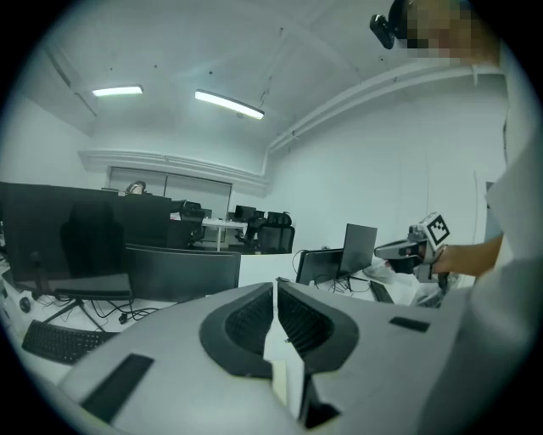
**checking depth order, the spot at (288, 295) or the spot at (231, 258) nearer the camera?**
the spot at (288, 295)

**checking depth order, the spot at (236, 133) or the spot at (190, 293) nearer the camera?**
the spot at (190, 293)

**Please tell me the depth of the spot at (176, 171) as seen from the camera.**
around 2.80 metres

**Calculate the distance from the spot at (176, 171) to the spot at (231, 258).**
around 3.59 metres

